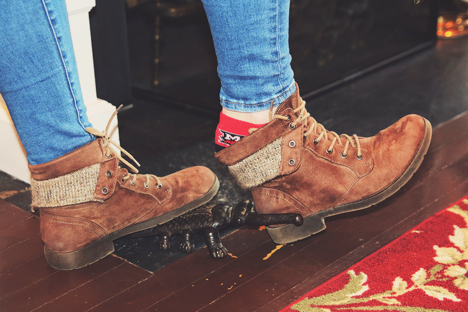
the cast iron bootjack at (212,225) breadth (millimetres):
82
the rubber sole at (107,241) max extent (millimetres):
269
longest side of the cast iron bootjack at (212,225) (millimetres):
269
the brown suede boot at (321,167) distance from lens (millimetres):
1033
